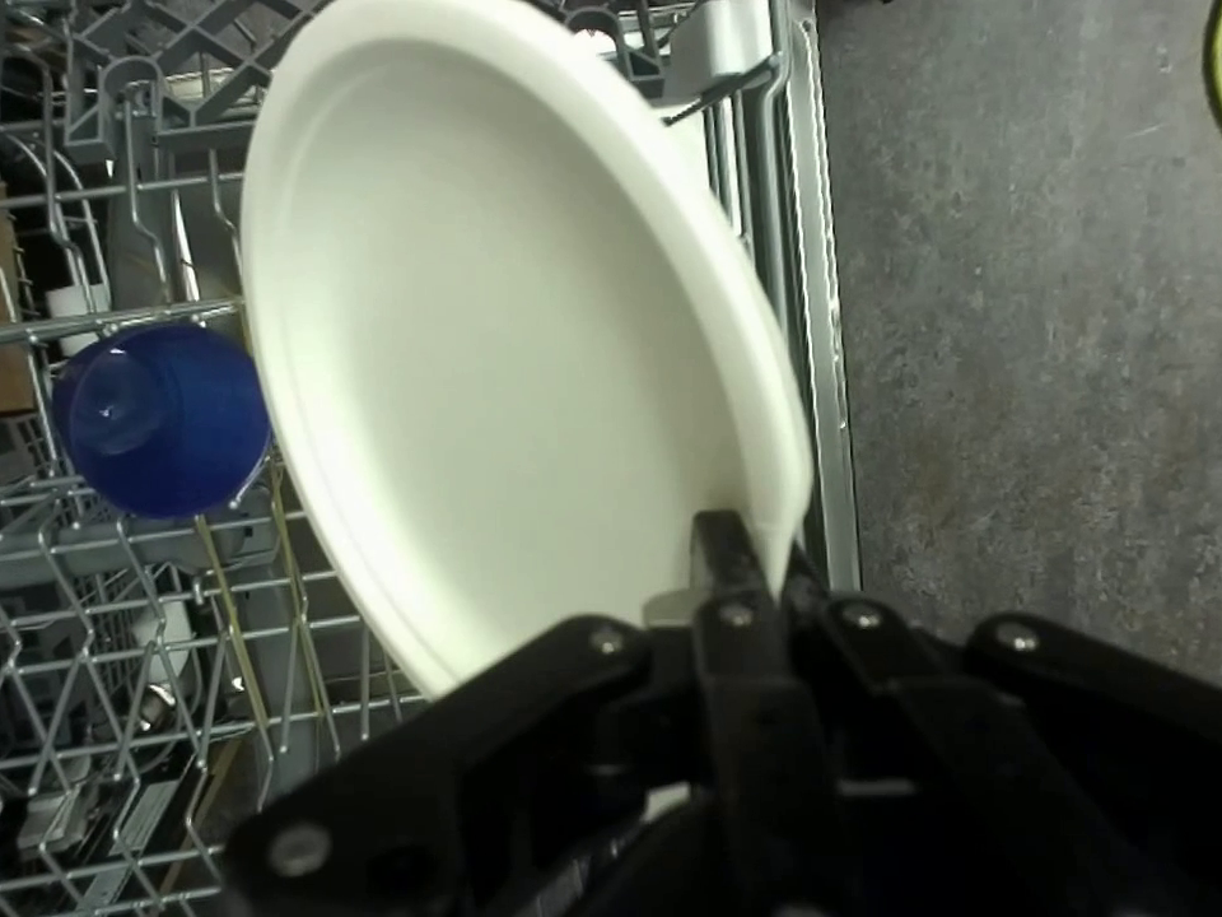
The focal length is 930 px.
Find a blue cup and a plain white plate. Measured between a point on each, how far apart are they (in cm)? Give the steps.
Blue cup: pixel (158, 396), depth ≈ 35.9 cm
Plain white plate: pixel (521, 345), depth ≈ 20.6 cm
Difference across the image ≈ 14.6 cm
Depth difference = 35.9 − 20.6 = 15.3 cm
Total distance = √(difference across the image² + depth difference²) = √(14.6² + 15.3²) = 21.1 cm
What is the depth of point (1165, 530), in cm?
117.7
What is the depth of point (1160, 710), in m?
0.104
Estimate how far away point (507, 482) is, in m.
0.224
